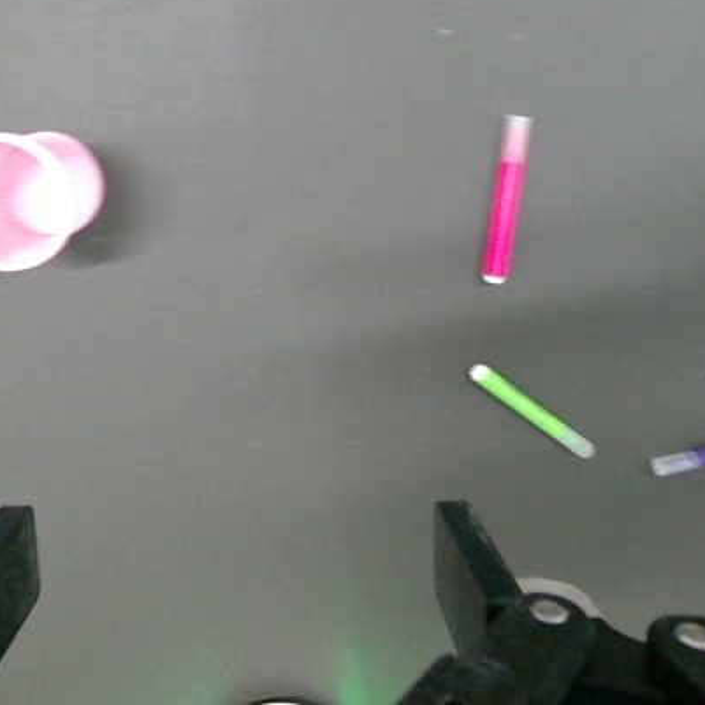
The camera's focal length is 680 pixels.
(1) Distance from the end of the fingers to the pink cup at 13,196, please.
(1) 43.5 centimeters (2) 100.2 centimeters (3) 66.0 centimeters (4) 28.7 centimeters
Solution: 1
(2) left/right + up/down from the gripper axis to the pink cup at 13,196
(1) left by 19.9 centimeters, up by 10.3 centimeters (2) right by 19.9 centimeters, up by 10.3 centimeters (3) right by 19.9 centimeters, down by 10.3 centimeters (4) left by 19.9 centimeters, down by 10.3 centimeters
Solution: 1
